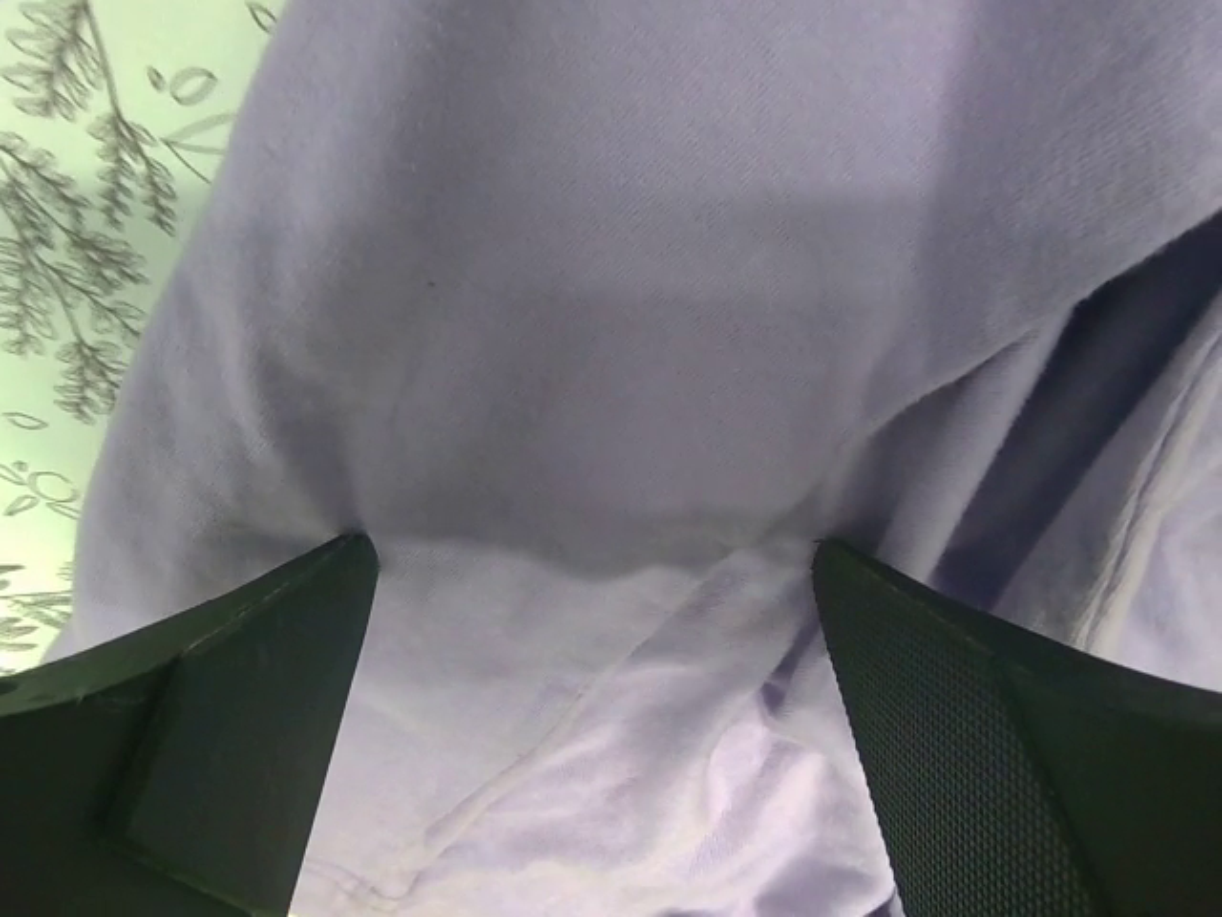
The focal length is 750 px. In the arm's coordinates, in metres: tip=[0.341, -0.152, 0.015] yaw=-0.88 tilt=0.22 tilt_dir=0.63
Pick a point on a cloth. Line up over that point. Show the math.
Cloth: pixel (600, 304)
Going straight down, the gripper lands at: (589, 556)
Offset right in the picture ≈ 0.002 m
Offset up in the picture ≈ 0.054 m
Picture right, in the arm's axes = (cos(yaw), sin(yaw)) = (cos(-0.88), sin(-0.88)) = (0.637, -0.771)
Picture up, in the arm's axes = (-sin(yaw), cos(yaw)) = (0.771, 0.637)
Move = offset right × picture right + offset up × picture up = 0.002 × (0.637, -0.771) + 0.054 × (0.771, 0.637) = (0.043, 0.033) m
Target = tip + move = (0.341, -0.152) + (0.043, 0.033) = (0.384, -0.119) m
Length of the move = √(0.043² + 0.033²) = 0.054 m
Lined up already (within 0.02 m)? 0.054 ≥ 0.02, so no
